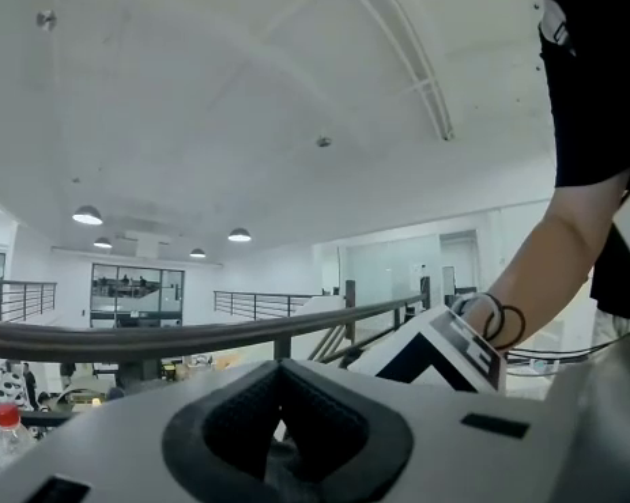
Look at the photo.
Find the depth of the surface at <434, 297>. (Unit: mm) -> 4505
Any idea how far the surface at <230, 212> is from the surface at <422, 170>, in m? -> 4.677
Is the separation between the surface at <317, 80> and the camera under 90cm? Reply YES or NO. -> NO
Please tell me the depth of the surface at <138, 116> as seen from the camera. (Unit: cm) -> 196.1
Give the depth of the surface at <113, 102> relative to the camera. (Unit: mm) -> 1565
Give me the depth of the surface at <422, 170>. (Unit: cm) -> 321.4
